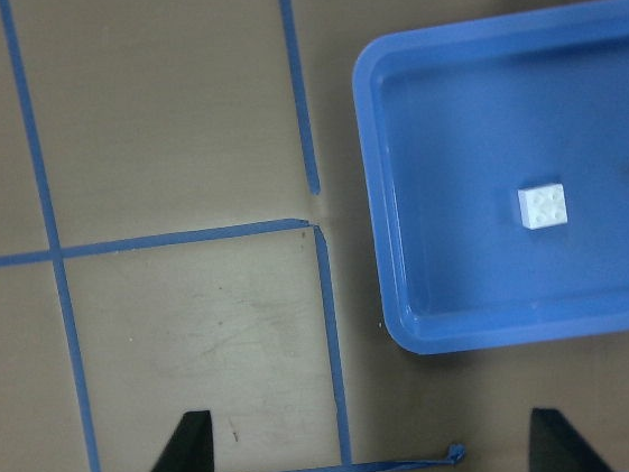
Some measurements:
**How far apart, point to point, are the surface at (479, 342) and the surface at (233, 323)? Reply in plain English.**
About 226 mm.

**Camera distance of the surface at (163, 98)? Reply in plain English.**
It's 466 mm away.

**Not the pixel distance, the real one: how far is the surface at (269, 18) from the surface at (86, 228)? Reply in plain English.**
I'd say 251 mm.

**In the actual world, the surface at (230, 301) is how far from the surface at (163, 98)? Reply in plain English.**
Best guess: 193 mm.

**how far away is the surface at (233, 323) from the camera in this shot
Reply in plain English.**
The depth is 488 mm.

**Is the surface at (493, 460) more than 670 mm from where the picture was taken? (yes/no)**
no

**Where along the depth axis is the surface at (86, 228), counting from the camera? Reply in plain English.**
Looks like 483 mm.

